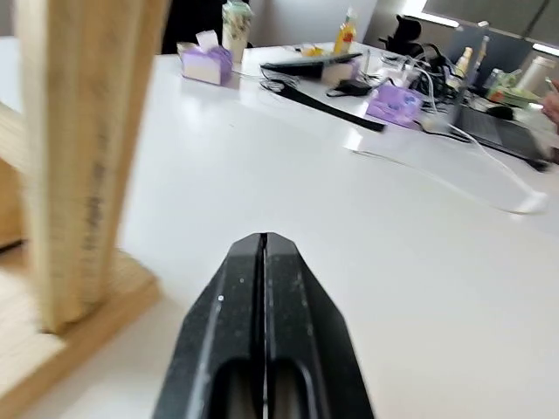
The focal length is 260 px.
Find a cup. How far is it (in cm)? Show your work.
Position in the image: (238, 13)
Opposite edges: (223, 31), (249, 31)
Size in pixels = 249 − 223 = 26 px
Real size ≈ 7.7 cm
Depth = focal length × real size ÷ size in pixels = 260 × 7.7 ÷ 26 = 77.0 cm
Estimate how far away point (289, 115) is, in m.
0.583
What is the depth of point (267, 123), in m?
0.531
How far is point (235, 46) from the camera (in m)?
0.799
